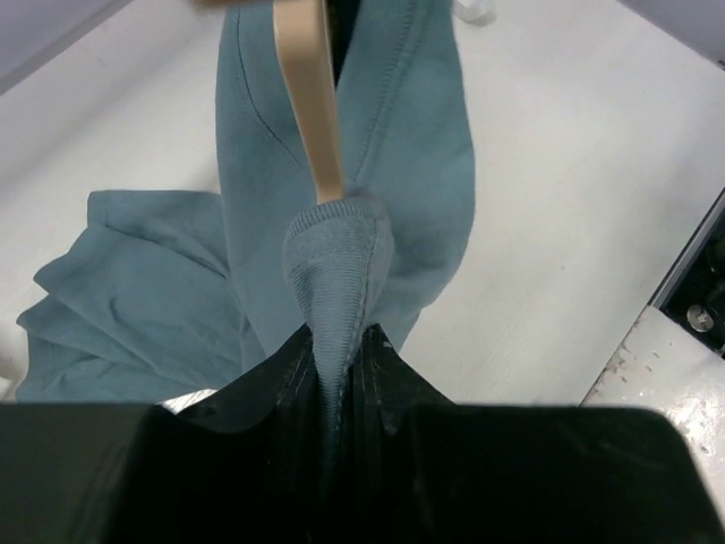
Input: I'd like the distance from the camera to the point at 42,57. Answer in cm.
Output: Approximately 52.0 centimeters
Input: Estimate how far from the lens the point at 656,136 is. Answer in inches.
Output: Approximately 21.1 inches
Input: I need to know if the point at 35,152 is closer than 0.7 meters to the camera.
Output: Yes
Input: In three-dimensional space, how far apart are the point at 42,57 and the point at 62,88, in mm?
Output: Approximately 58 millimeters
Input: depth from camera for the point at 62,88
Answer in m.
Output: Approximately 0.505 meters
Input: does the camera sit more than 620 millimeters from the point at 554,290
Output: No
